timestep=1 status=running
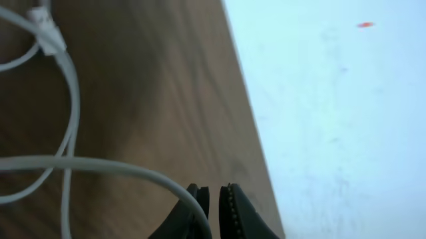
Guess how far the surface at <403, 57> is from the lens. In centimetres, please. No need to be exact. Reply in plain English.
The surface at <403, 57> lies at roughly 25cm from the camera.
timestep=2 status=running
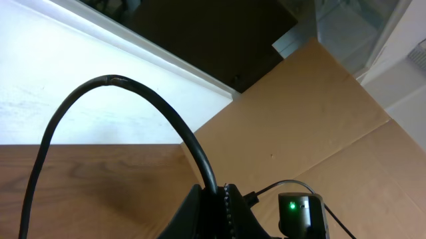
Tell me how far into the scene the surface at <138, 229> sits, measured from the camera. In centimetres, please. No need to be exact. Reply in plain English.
Relative to the camera, the surface at <138, 229> sits at a depth of 63cm.
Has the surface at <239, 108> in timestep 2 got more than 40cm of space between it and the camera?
Yes.
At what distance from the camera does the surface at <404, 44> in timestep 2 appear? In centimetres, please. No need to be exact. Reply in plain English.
The surface at <404, 44> in timestep 2 lies at roughly 211cm from the camera.
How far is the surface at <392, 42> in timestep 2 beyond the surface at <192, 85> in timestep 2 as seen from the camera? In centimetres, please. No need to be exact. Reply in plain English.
The surface at <392, 42> in timestep 2 is farther from the camera than the surface at <192, 85> in timestep 2 by 102cm.
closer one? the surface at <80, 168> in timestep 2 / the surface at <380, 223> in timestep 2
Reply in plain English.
Of the surface at <80, 168> in timestep 2 and the surface at <380, 223> in timestep 2, the camera is closer to the surface at <80, 168> in timestep 2.
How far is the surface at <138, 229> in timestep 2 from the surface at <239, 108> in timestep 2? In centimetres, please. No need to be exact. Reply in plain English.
Taking depth into account, the surface at <138, 229> in timestep 2 and the surface at <239, 108> in timestep 2 are 61cm apart.
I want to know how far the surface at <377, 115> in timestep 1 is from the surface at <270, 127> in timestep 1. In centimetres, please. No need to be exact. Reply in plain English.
Going straight from the surface at <377, 115> in timestep 1 to the surface at <270, 127> in timestep 1 covers 16cm.
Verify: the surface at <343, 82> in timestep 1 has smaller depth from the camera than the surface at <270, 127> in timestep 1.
Yes.
